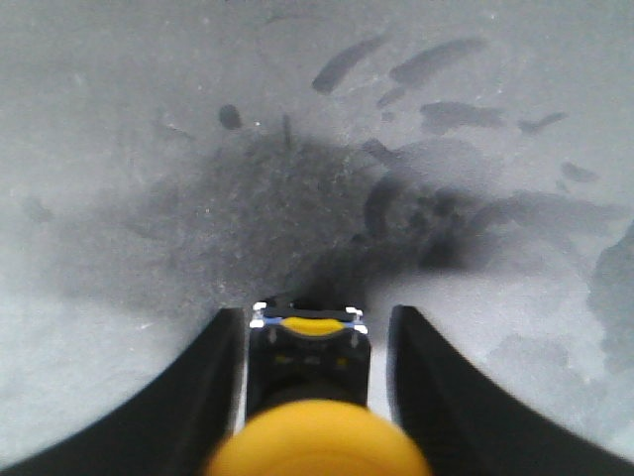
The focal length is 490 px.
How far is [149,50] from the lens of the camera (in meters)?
0.140

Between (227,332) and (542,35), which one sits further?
(542,35)

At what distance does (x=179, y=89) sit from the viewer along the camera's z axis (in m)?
0.142

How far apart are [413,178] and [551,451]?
0.094 m

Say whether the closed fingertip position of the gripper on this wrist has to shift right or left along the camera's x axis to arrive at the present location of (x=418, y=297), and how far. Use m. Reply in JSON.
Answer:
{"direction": "right", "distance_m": 0.031}

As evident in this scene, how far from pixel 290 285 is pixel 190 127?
5.5 centimetres

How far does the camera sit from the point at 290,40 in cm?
14.3

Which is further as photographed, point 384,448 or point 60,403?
point 60,403

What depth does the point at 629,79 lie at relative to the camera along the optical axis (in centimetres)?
14.9

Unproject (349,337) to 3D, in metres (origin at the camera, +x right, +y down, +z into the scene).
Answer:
(0.007, 0.026, 0.111)

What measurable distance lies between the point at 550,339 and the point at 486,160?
0.195 feet

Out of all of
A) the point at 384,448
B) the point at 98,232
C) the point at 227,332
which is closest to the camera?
the point at 384,448

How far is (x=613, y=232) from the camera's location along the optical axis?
0.500 ft

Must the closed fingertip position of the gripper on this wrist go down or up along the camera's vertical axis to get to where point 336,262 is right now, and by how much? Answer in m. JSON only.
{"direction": "up", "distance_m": 0.018}

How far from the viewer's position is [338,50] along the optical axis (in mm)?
144

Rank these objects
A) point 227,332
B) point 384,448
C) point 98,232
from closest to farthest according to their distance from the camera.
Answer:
point 384,448, point 227,332, point 98,232

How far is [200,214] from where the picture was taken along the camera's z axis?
0.145m

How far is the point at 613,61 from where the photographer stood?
5.84 inches

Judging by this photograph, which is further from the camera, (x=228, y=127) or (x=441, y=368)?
(x=228, y=127)

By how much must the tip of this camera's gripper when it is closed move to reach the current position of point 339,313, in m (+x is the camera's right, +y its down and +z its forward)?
(0.006, -0.007, 0.002)

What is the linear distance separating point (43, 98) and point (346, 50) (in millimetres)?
87

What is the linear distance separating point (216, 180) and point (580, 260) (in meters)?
0.113

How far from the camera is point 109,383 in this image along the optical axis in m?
0.147

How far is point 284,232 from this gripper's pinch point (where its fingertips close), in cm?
3.9

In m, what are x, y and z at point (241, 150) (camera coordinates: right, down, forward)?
(-0.022, -0.021, 0.144)

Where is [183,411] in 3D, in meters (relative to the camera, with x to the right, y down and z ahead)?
(-0.020, 0.028, 0.074)
